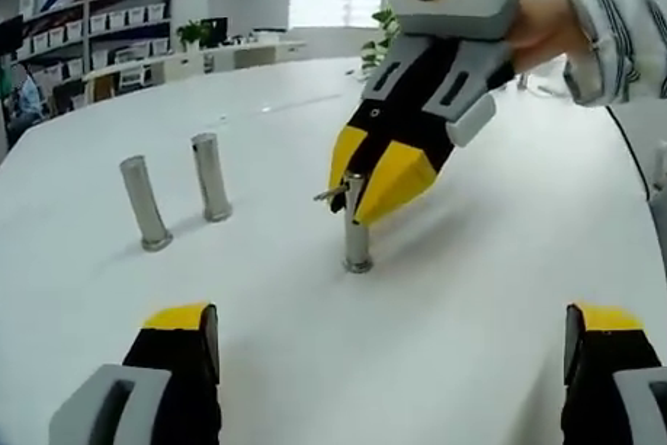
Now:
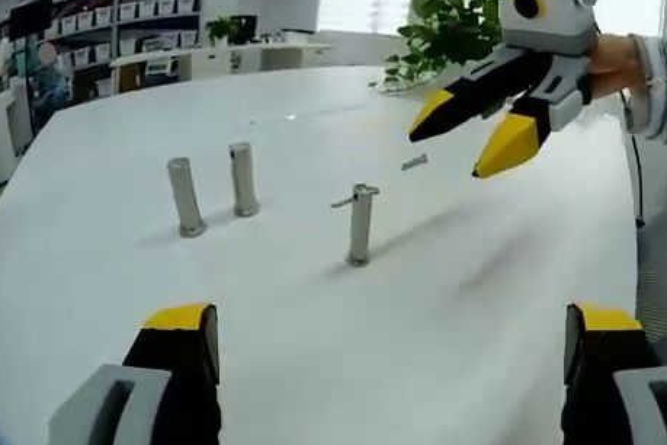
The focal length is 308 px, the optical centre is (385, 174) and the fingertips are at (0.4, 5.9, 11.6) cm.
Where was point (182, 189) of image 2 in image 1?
[140, 194]
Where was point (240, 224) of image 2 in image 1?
[211, 230]
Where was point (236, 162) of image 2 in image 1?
[200, 159]
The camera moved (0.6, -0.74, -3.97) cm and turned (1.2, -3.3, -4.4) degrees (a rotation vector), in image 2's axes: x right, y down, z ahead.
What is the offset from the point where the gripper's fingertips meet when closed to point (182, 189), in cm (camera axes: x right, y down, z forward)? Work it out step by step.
In image 1: (140, 194)
Lens distortion: too large to triangulate
Depth by eye: about 20.4 cm
Right of the camera: about -16.0 cm
Down from the camera: about 1.1 cm
From the fingertips = (right, down, depth) - fingertips = (-16.0, 1.1, 20.4) - (0.4, 5.9, 11.6) = (-16.4, -4.8, 8.8) cm
Between the fingers? no
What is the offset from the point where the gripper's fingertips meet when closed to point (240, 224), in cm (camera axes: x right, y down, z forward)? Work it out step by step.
In image 1: (211, 230)
Lens distortion: too large to triangulate
Depth by eye: about 24.7 cm
Right of the camera: about -12.8 cm
Down from the camera: about 4.4 cm
From the fingertips = (right, down, depth) - fingertips = (-12.8, 4.4, 24.7) - (0.4, 5.9, 11.6) = (-13.2, -1.5, 13.1) cm
Between the fingers? no
